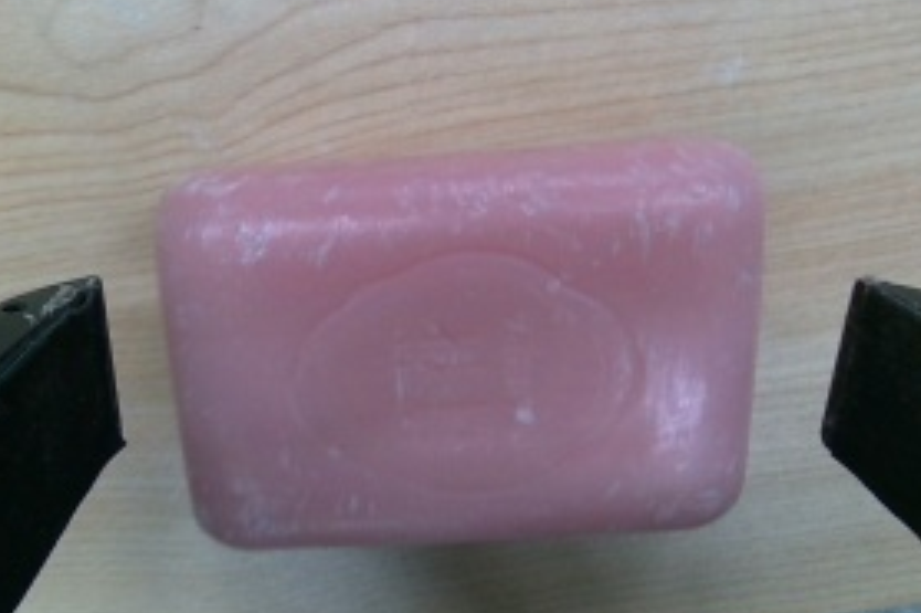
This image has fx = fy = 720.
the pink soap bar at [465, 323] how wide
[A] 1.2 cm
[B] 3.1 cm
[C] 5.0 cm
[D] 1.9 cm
C

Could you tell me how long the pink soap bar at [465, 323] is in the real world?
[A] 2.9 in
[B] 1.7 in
A

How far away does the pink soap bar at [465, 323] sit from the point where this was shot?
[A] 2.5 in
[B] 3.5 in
B

